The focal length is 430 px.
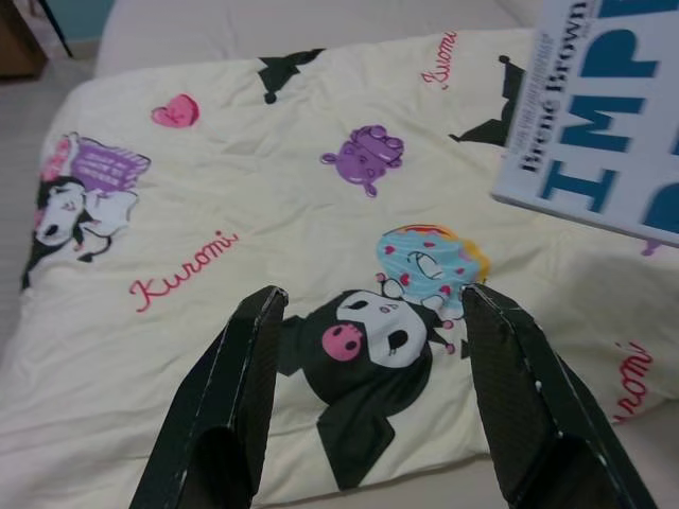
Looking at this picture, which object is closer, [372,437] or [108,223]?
[372,437]

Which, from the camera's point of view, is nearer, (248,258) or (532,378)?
(532,378)

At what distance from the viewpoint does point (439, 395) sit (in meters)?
0.409

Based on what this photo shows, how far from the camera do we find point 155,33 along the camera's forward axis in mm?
843

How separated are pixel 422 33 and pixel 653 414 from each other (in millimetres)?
752

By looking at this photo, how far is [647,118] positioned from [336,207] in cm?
35.7

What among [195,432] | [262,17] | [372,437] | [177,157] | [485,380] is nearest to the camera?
[195,432]

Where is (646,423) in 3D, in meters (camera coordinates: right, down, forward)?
(0.283, 0.155, 0.405)

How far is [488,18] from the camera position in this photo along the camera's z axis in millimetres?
915

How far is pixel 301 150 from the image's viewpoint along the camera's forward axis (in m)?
0.601

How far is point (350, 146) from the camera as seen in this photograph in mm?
603

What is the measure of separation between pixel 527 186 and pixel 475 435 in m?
0.234

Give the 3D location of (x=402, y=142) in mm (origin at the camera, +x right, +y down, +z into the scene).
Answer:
(84, -160, 608)

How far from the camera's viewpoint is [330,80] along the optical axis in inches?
26.56

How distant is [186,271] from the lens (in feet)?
1.577

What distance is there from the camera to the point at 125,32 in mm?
849

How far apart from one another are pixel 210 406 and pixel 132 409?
37.5 cm

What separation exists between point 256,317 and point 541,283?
1.439 feet

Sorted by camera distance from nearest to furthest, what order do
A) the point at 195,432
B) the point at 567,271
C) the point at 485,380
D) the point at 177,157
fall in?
1. the point at 195,432
2. the point at 485,380
3. the point at 567,271
4. the point at 177,157

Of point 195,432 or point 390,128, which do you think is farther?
point 390,128

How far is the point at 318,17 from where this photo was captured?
892 mm

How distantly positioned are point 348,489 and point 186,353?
0.193 meters

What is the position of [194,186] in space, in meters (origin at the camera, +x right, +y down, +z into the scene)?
(-0.190, -0.091, 0.559)
